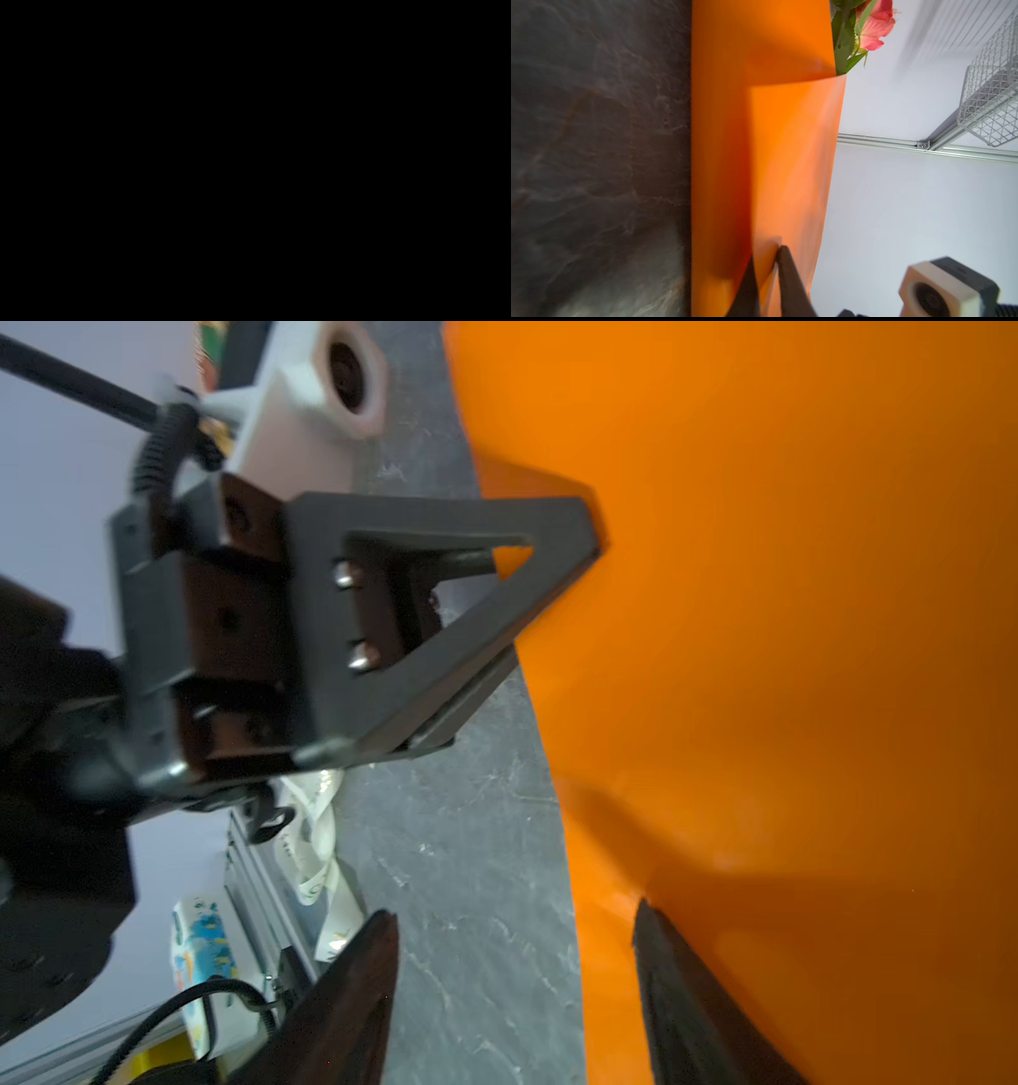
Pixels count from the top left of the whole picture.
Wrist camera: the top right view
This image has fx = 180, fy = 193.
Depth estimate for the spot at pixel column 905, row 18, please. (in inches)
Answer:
That's 12.5 in.
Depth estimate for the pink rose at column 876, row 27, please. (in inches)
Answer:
That's 7.2 in.
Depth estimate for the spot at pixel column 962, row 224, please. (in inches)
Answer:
That's 24.8 in.
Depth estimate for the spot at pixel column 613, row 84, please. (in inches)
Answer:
That's 2.4 in.
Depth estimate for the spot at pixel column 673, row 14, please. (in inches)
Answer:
That's 2.9 in.
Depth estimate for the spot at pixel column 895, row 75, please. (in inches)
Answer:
That's 17.4 in.
